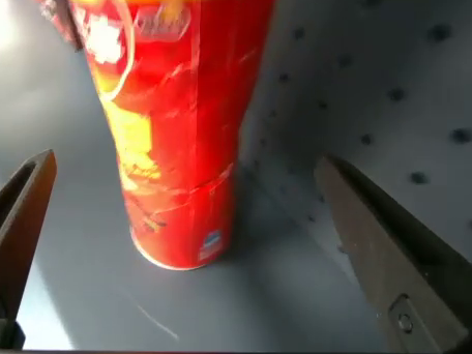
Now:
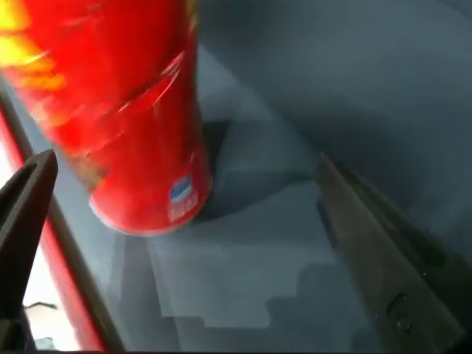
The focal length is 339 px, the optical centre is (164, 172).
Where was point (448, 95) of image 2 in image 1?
[249, 309]
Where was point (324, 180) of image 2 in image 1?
on the gripper
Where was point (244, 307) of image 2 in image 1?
out of view
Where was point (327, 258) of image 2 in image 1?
out of view
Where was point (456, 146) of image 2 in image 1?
out of view
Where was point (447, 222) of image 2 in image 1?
out of view
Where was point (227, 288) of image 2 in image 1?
out of view
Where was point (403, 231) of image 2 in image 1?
on the gripper
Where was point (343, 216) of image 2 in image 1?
on the gripper
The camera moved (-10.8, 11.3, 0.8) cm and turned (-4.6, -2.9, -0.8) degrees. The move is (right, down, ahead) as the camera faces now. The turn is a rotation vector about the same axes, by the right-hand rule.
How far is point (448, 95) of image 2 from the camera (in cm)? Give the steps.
In image 1: (249, 309)
Lens distortion: small
With the camera's turn undone = (249, 309) rotated by (4.6, 2.9, 0.8) degrees = (263, 281)
Parallax in y = 281 - 95 = 186 px
Pixels from centre = 281 - 172 = 109 px
Depth = (focal length * move down - pixels from centre * move ahead) / parallax = (339 * 11.3 - 109 * 0.8) / 186 = (3830.7 - 87.2) / 186 = 3743.5 / 186 = 20.1 cm
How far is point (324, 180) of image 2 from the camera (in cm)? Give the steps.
In image 1: it moves with the camera, so can't triangulate
Depth ≈ 11.3 cm
